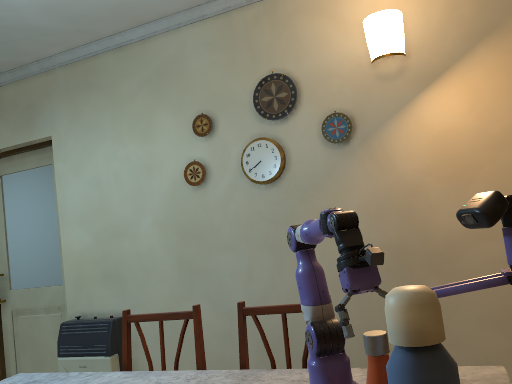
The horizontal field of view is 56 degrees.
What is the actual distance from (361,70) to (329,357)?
1.582m

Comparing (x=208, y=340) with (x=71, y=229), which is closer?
(x=208, y=340)

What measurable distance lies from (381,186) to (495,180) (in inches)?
18.65

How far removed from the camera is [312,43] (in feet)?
7.771

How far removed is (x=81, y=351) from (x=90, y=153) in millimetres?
1152

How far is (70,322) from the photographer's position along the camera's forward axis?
9.228ft

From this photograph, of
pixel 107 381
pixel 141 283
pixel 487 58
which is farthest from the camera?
pixel 141 283

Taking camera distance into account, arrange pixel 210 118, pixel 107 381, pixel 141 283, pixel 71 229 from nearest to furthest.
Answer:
pixel 107 381
pixel 210 118
pixel 141 283
pixel 71 229

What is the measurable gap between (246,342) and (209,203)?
39.93 inches

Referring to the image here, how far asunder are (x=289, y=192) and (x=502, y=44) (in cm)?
114.0

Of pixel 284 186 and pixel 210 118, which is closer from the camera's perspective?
pixel 284 186

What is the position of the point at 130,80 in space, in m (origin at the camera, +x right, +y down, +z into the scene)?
(-0.734, -0.652, 2.800)

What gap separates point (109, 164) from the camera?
284.5 cm

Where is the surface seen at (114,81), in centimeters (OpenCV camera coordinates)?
(-84.1, -65.7, 284.7)

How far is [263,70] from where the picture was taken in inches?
97.19

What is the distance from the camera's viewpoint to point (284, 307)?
1656 mm

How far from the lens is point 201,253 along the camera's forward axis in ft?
8.477

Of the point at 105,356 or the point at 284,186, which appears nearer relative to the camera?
the point at 284,186

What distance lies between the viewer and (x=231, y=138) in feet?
8.303

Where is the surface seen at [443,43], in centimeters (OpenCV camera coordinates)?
(83.3, -66.0, 212.9)

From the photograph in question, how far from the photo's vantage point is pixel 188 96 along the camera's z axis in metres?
2.642

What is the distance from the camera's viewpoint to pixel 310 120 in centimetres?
236.2

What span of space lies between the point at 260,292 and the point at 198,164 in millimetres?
753
